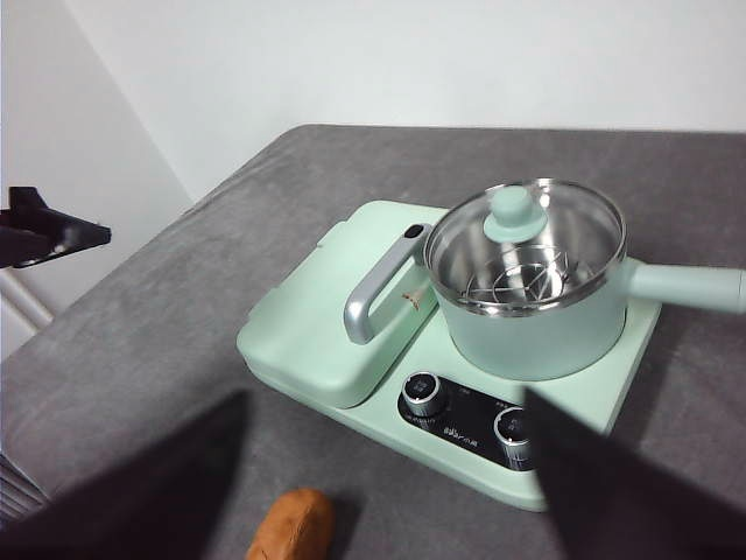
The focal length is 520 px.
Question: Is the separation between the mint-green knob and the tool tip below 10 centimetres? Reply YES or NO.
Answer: NO

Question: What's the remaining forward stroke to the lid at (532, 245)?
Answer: about 29.9 centimetres

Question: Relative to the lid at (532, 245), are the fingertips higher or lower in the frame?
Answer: lower

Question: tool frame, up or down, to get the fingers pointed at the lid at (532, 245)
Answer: down

